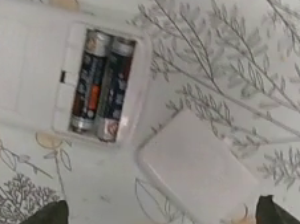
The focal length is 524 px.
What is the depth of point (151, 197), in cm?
24.7
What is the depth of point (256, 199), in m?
0.241
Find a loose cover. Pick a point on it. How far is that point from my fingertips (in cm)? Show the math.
Where the fingertips would meet: at (161, 214), depth ≈ 14.9 cm
Loose cover: at (194, 166), depth ≈ 24.0 cm
Forward = object depth - fingertip depth = 24.0 - 14.9 = 9.1 cm
Right of the fingertips ≈ 1.4 cm
Down from the fingertips ≈ -1.1 cm
Straight-line distance = √(forward² + right² + down²) = √(9.1² + 1.4² + (-1.1)²) = 9.3 cm
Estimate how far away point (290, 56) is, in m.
0.221
